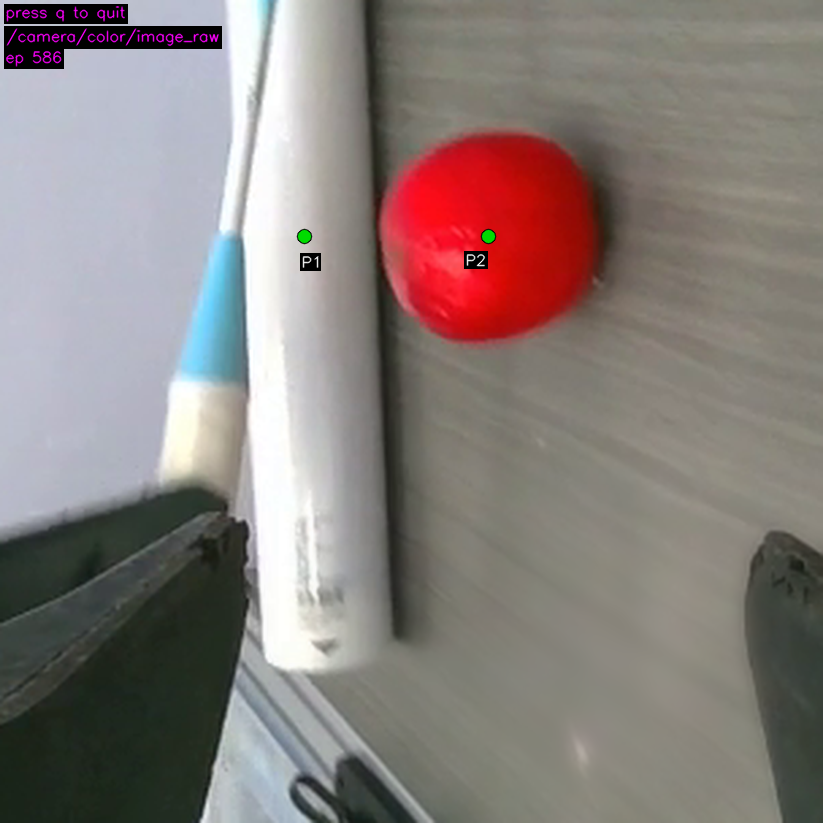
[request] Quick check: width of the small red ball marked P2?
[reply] Best guess: 78 mm.
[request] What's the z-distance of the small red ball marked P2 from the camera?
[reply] It's about 352 mm away.
